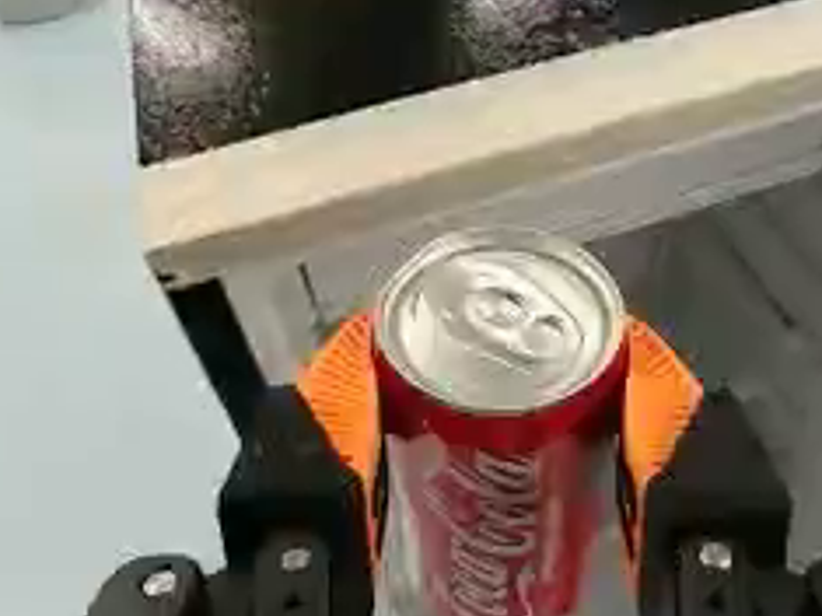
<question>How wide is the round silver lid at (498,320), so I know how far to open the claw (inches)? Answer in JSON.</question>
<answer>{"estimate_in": 2.1}</answer>
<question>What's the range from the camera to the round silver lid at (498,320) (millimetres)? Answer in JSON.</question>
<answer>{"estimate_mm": 189}</answer>
